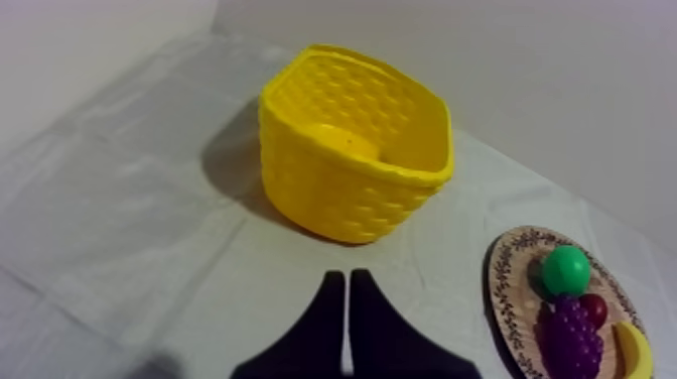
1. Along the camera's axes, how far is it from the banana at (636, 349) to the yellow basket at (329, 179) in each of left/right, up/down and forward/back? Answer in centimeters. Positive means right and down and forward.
[-38.8, -21.1, -1.5]
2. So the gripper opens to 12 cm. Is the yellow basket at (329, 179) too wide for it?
Yes.
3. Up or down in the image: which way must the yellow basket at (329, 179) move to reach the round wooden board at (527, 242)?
down
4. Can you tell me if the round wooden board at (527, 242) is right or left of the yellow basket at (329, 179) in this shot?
right
